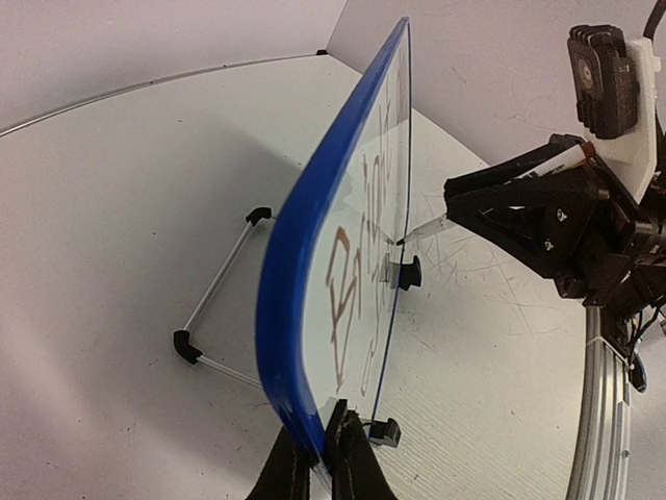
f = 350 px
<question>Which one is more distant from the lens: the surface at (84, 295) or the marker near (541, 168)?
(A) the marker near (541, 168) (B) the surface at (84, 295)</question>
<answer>B</answer>
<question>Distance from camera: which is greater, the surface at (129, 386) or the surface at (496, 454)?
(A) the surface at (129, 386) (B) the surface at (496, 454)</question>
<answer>B</answer>
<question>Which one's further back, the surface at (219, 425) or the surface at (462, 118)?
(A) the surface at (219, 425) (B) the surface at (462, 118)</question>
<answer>B</answer>
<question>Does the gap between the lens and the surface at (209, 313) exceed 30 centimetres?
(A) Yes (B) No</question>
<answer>B</answer>
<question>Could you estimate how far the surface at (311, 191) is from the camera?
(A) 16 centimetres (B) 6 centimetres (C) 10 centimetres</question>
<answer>B</answer>
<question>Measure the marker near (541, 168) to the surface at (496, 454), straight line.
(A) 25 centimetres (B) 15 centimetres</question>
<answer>A</answer>
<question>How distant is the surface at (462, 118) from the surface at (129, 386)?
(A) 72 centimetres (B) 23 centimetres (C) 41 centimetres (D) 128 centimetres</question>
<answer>A</answer>
